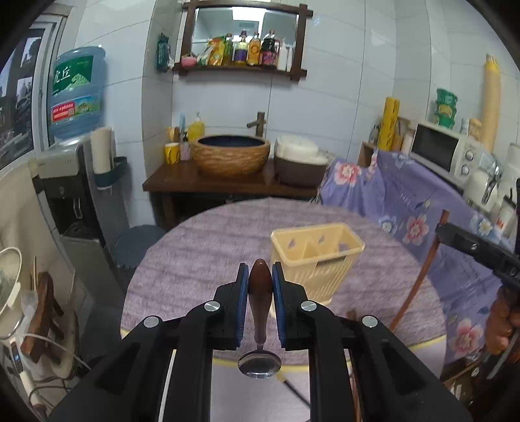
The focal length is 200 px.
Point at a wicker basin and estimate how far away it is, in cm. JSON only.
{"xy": [221, 155], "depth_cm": 78.0}
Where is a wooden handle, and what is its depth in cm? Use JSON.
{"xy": [260, 281], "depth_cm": 10.9}
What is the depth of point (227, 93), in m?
0.988
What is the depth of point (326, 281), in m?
0.307
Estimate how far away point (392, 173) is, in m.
0.927
